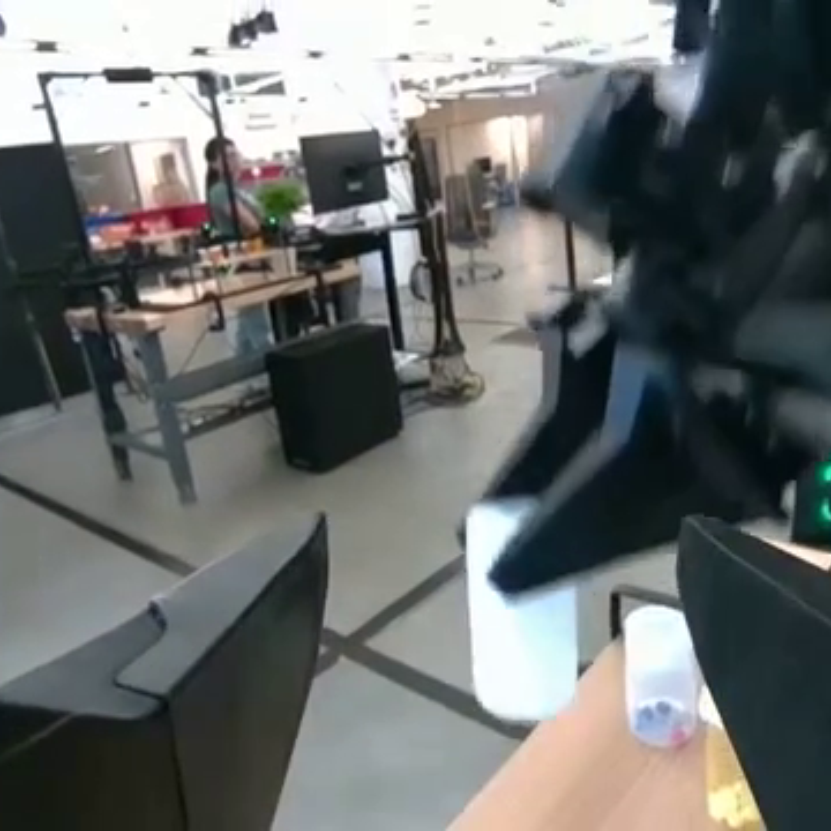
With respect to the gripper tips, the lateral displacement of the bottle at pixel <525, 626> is 0.013 meters right.
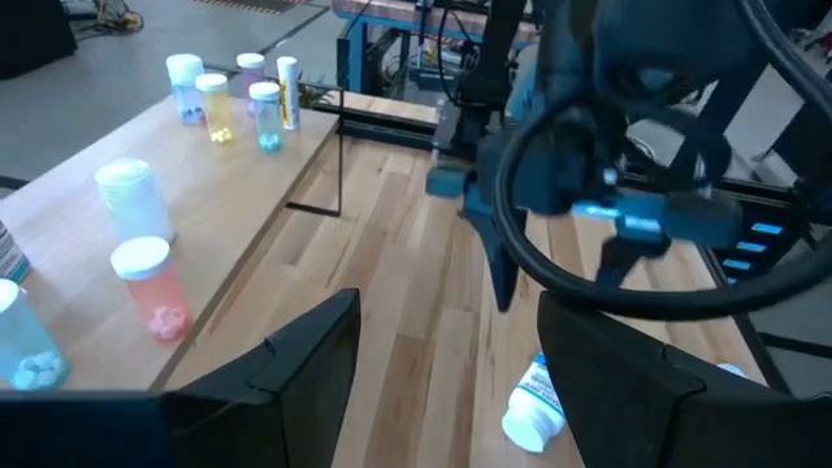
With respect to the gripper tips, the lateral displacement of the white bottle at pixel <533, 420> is 0.087 meters right.
